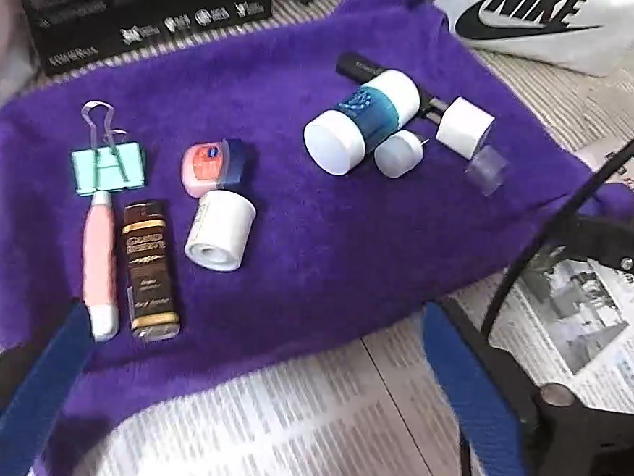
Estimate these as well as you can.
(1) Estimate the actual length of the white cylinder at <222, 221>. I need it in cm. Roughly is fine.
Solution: 4 cm end to end.
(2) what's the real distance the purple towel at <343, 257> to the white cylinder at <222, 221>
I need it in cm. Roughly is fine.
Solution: I get 7 cm.
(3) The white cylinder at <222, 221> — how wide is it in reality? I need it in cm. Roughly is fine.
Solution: My estimate is 3 cm.
